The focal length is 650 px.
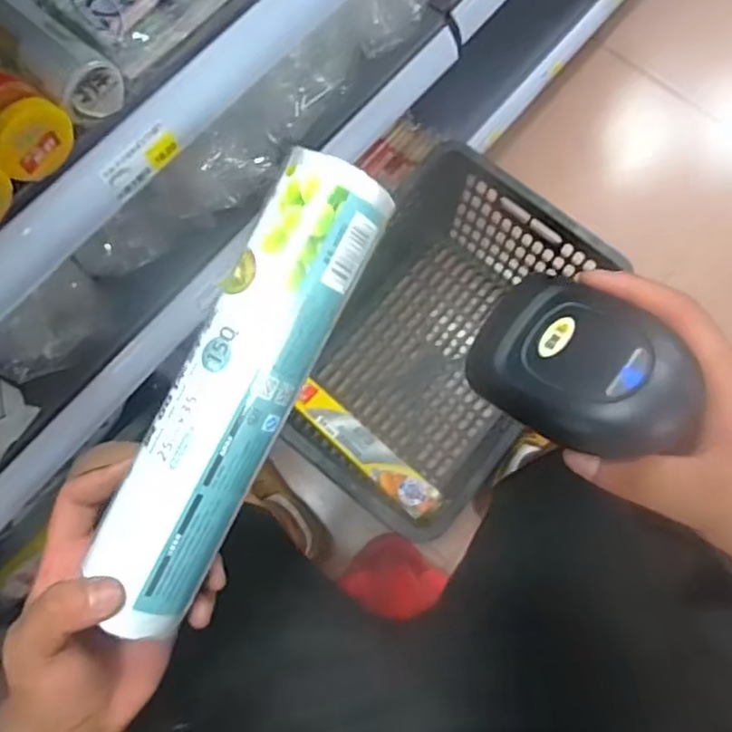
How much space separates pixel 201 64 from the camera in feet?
1.554

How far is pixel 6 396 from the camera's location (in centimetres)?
61.7

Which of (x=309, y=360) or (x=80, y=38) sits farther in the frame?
(x=80, y=38)

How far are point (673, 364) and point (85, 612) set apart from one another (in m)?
0.288

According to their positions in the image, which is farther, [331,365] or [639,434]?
[331,365]

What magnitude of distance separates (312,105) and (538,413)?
53.9 centimetres

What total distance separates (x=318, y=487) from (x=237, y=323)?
2.818 ft

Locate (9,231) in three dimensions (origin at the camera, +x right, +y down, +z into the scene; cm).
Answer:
(-24.3, -9.2, 44.6)

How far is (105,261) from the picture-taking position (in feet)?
2.063

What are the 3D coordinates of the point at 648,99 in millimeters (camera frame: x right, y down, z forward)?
(867, -820, 2008)

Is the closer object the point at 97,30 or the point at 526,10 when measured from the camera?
the point at 97,30

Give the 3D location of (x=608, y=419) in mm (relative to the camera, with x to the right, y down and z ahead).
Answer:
(104, 23, 280)

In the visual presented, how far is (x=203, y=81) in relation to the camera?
47.7 cm

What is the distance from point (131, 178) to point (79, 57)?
83mm

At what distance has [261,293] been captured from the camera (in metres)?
0.323

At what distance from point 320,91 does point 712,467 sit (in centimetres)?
58.4

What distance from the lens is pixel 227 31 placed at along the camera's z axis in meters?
0.477

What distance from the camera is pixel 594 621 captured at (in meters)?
0.496

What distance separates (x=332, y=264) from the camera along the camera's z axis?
0.327 m

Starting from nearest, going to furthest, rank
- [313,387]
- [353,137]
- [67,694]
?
[67,694], [353,137], [313,387]

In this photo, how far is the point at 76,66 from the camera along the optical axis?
16.45 inches

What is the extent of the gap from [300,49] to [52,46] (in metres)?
0.337

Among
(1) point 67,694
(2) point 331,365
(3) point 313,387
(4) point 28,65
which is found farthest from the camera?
(2) point 331,365
